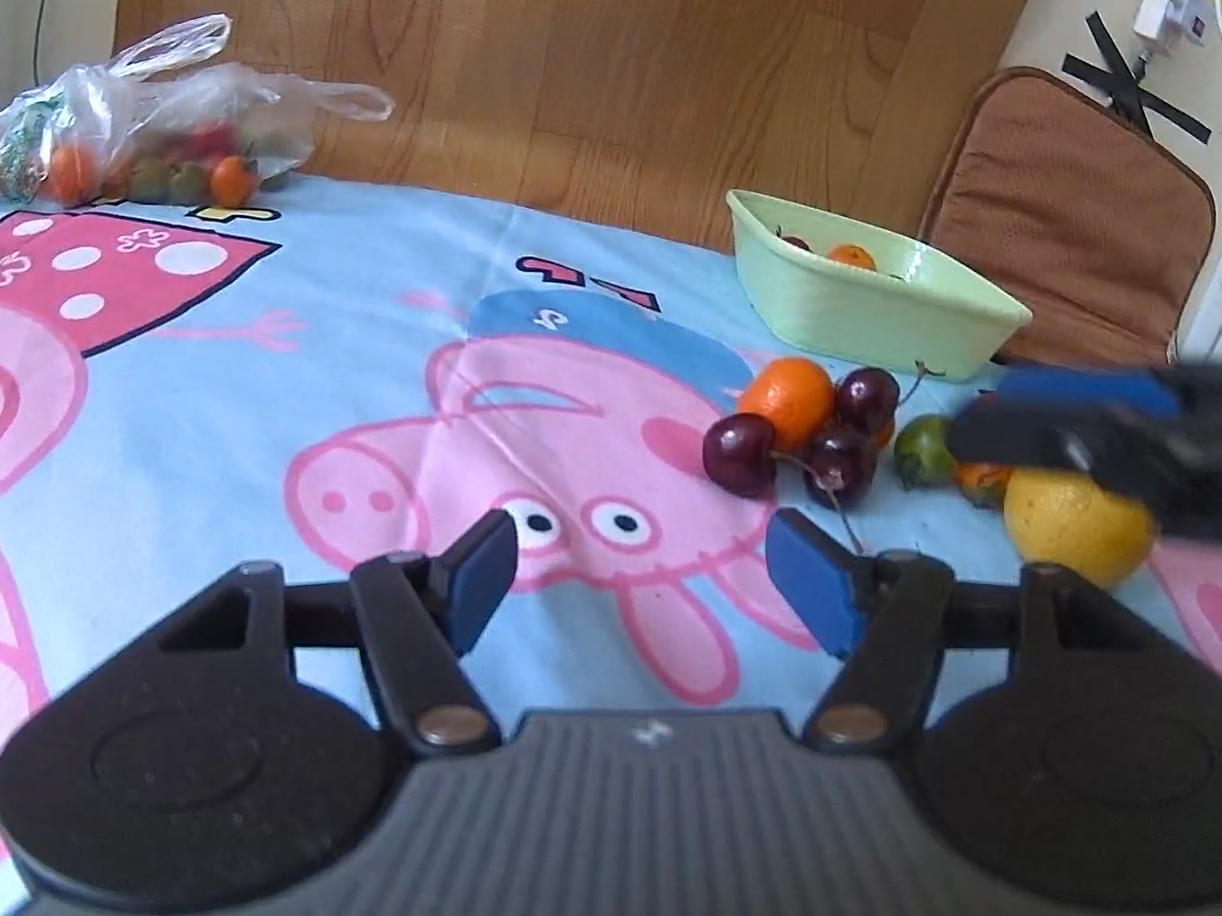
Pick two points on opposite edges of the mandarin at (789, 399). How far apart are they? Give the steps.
Real size ≈ 3.0 cm
Endpoints: (761, 371), (819, 429)
Size in the image = sqrt((819 - 761)^2 + (429 - 371)^2) = 82 px
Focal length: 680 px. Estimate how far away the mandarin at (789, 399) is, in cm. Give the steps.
Distance from the camera = focal length * real size / size in the image = 680 * 3.0 / 82 = 24.9 cm
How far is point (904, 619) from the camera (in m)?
0.082
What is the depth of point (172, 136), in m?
0.321
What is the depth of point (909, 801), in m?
0.047
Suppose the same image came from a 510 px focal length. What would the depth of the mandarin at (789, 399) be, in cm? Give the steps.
Distance from the camera = focal length * real size / size in the image = 510 * 3.0 / 82 = 18.7 cm
